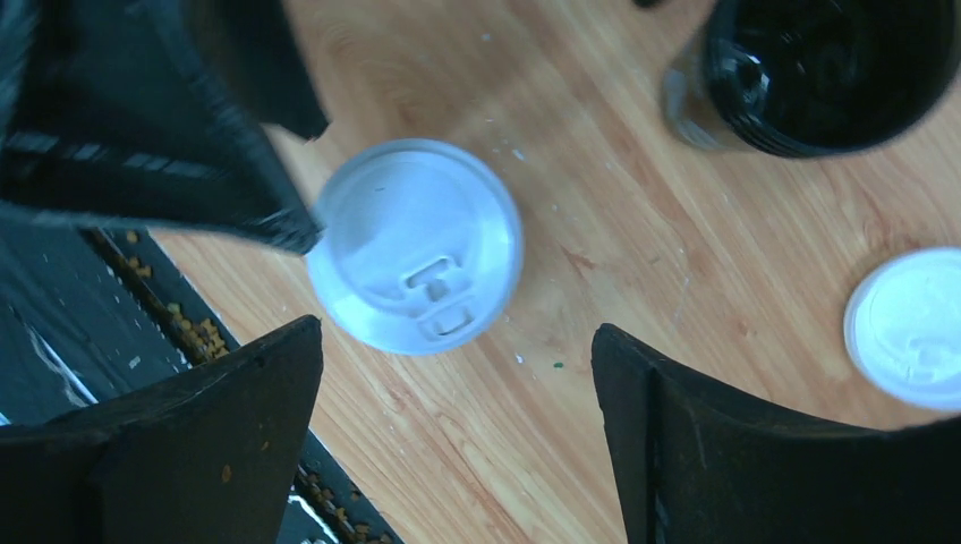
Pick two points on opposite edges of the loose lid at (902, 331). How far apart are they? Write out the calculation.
True span ≈ 8.9 cm
Opposite edges: (902, 255), (902, 400)
Span in the image = 400 - 255 = 145 px
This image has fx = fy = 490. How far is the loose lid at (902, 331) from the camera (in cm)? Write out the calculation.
Depth = focal length × true span / span in the image = 490 × 8.9 / 145 = 30.1 cm
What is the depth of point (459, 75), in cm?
28.6
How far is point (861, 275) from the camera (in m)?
0.30
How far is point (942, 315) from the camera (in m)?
0.29
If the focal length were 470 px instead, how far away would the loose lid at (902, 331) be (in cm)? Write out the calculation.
Depth = focal length × true span / span in the image = 470 × 8.9 / 145 = 28.8 cm
